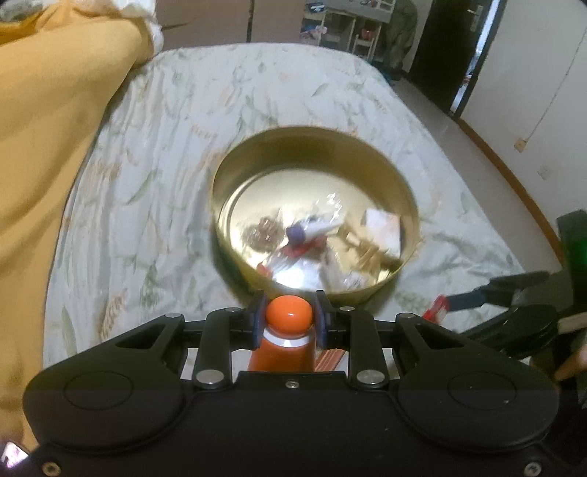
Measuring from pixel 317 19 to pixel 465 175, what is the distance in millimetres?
1646

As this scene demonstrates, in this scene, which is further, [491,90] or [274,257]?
[491,90]

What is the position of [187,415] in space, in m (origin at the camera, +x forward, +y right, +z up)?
(0.046, -0.023, -0.040)

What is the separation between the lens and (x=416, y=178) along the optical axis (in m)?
0.485

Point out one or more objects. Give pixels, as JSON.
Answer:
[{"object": "orange tube", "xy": [283, 352]}]

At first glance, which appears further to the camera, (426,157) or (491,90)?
(491,90)

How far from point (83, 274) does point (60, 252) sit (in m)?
0.067

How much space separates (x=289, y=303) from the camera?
12.0 cm

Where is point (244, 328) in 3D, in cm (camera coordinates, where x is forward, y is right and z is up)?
(9.6, -1.7, -3.5)

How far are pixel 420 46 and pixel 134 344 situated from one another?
3308 millimetres

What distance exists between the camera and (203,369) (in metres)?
0.063

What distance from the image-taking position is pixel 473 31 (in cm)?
151.0

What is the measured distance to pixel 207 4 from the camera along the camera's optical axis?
4.514 feet

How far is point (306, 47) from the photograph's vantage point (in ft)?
2.600

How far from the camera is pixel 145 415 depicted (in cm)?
4.2

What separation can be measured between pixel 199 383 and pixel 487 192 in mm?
2030

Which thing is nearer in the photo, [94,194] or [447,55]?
[94,194]

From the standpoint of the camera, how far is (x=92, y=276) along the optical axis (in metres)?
0.289
